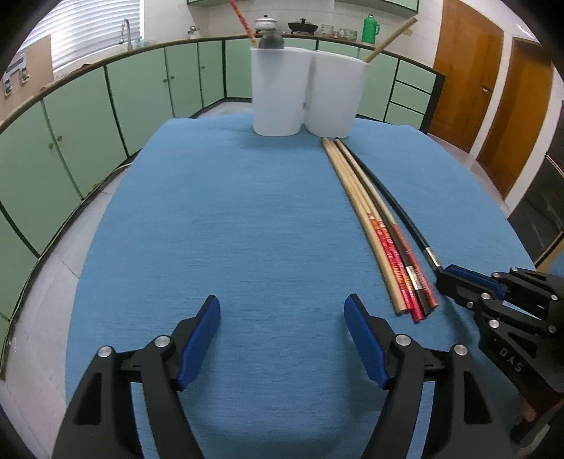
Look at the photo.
When you look at this photo, can you tell me which of the two, the point at (401, 109) or the point at (421, 172), is positioned farther away from the camera that took it?
the point at (401, 109)
Which one's nearer, the point at (162, 117) or the point at (255, 188)?
the point at (255, 188)
Find the distance between the point at (349, 132) and the camera. A rough figure will do.
11 inches
Find out if the point at (267, 385) is farther than 9 inches from the camera
(yes/no)
no
What depth does the camera see the point at (350, 285) at? A rough figure will do.
6 inches
Estimate the distance that separates the point at (350, 285) and the point at (421, 172). A rough figure will do.
9 inches
